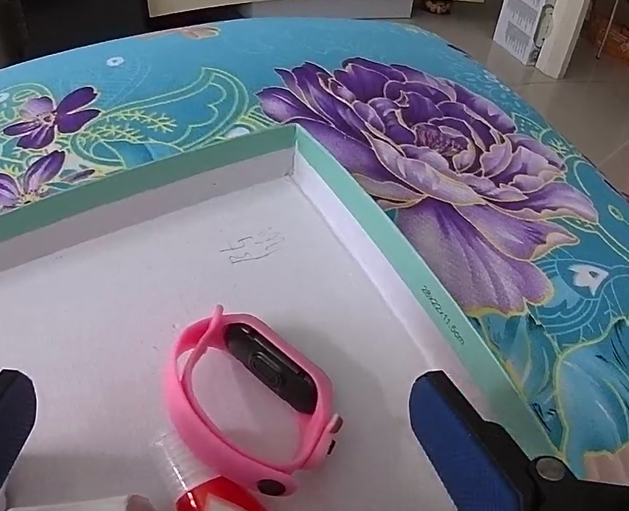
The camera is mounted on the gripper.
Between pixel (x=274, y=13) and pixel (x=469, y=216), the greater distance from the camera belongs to pixel (x=274, y=13).
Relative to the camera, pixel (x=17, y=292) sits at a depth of 16.6 centimetres.
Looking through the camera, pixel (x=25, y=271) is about 17.3 centimetres away.
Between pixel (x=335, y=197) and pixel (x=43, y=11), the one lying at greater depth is pixel (x=43, y=11).
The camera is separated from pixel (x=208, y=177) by 20.4 centimetres.
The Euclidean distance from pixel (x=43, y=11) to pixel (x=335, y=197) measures 114.1 centimetres.
